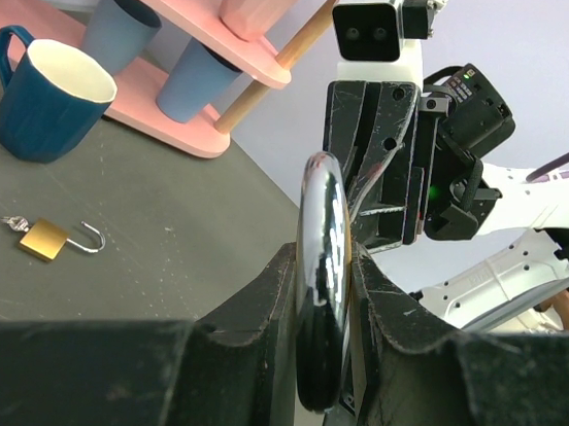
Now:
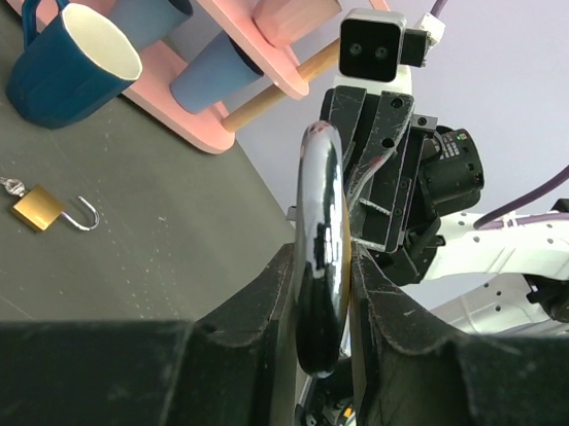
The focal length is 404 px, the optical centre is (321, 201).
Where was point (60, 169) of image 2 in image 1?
[60, 199]
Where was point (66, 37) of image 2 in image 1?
[36, 73]
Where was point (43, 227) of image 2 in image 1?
[52, 256]
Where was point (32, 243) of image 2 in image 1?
[44, 273]
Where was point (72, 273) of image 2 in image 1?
[87, 294]
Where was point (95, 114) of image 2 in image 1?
[86, 141]
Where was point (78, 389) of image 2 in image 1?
on the gripper
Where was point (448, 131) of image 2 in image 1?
moved
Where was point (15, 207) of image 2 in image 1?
[22, 242]
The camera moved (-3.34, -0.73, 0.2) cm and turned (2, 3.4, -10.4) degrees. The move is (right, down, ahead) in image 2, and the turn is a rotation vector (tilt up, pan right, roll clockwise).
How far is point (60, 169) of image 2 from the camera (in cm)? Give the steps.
Match in image 1: (60, 199)
Lens distortion: small
With the camera's turn undone = (60, 199) rotated by (-2, -3.4, 10.4) degrees = (29, 162)
Disparity in x = 29 - 60 = -31 px
Pixels from centre = 29 - 321 = -292 px
Depth = (focal length * move right - pixels from centre * move ahead) / disparity = (404 * (-3.34) - (-292) * 0.2) / (-31) = (-1349.36 - (-58.4)) / (-31) = -1290.96 / (-31) = 41.6 cm
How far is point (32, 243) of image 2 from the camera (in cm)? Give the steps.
Match in image 1: (44, 273)
Lens distortion: small
With the camera's turn undone = (44, 273) rotated by (-2, -3.4, 10.4) degrees = (-5, 235)
Disparity in x = -5 - 32 = -37 px
Pixels from centre = -5 - 321 = -326 px
Depth = (focal length * move right - pixels from centre * move ahead) / disparity = (404 * (-3.34) - (-326) * 0.2) / (-37) = (-1349.36 - (-65.2)) / (-37) = -1284.16 / (-37) = 34.7 cm
